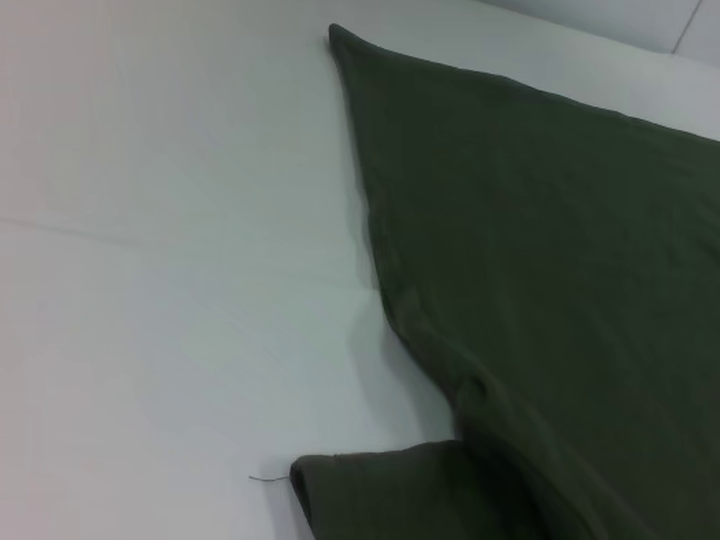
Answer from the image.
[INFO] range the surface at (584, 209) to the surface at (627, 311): 10.4 cm
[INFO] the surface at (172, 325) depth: 28.9 cm
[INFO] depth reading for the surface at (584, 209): 49.0 cm
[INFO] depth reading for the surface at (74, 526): 21.1 cm
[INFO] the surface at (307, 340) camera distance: 30.6 cm
